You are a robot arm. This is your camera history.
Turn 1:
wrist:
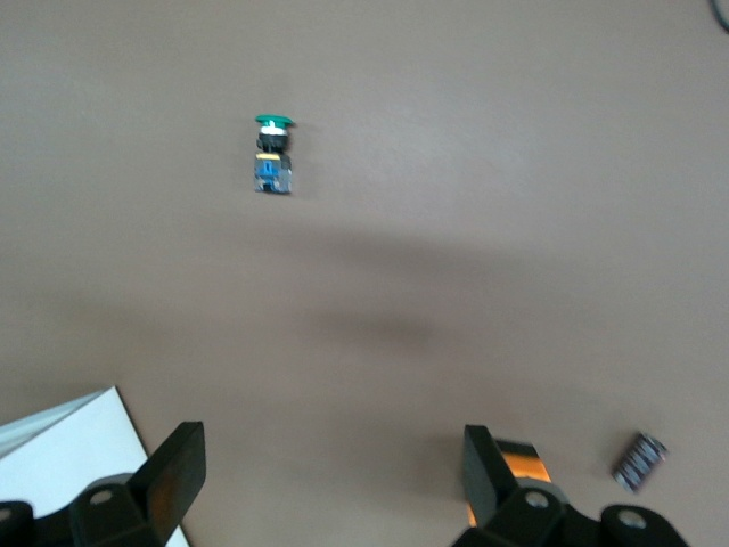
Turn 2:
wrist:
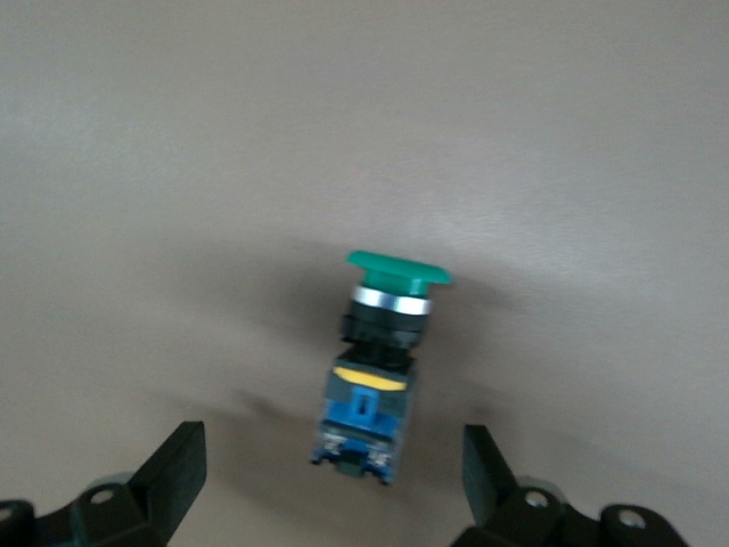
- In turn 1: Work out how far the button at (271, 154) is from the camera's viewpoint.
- 0.456 m
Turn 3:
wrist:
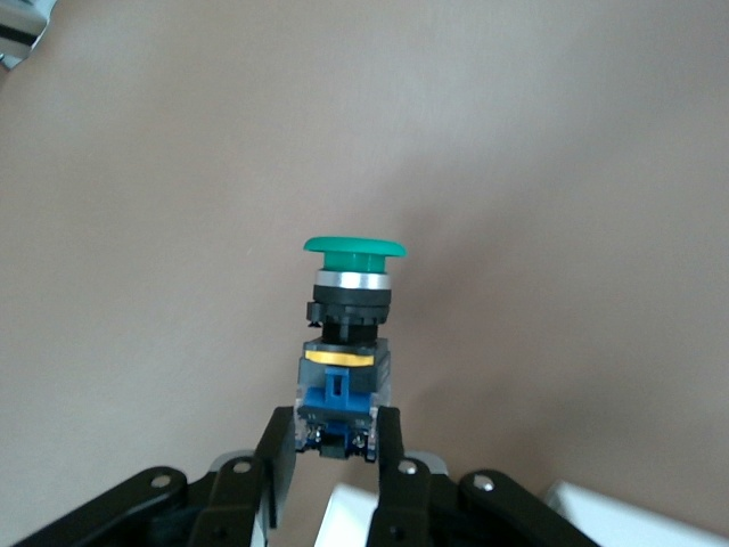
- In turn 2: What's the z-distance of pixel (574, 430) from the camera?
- 0.172 m
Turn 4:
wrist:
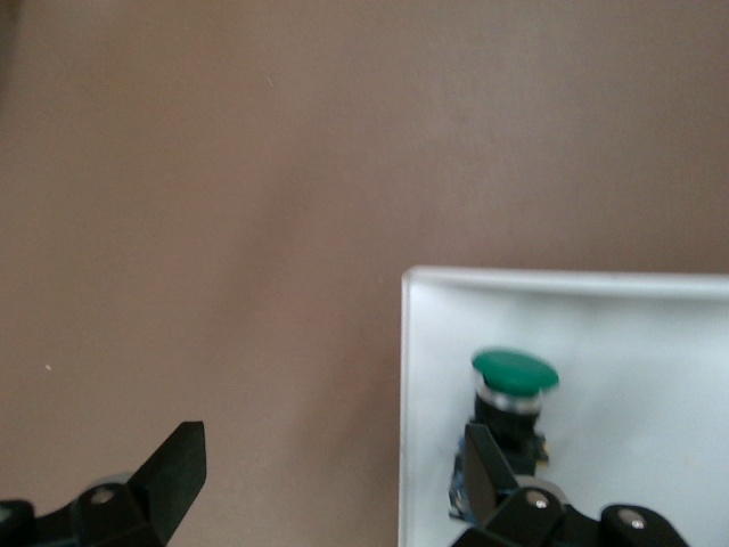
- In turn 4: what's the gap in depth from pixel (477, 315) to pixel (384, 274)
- 0.070 m
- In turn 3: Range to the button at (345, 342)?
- 0.152 m
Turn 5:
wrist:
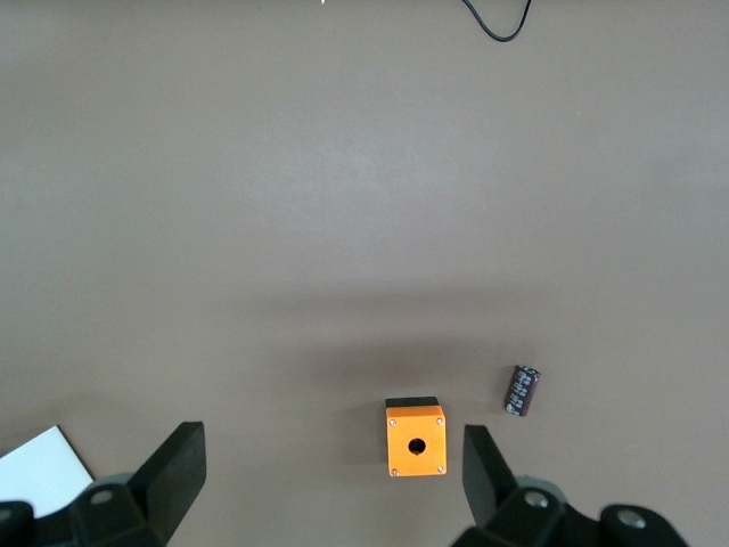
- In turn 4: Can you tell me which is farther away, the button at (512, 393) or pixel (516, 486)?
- the button at (512, 393)
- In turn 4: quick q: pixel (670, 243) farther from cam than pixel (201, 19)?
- no
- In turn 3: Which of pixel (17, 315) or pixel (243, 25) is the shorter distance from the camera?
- pixel (243, 25)
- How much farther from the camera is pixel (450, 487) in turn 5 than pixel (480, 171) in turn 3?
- 0.286 m
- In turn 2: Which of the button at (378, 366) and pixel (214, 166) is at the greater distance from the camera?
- pixel (214, 166)
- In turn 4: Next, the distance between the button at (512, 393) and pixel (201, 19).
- 0.349 m
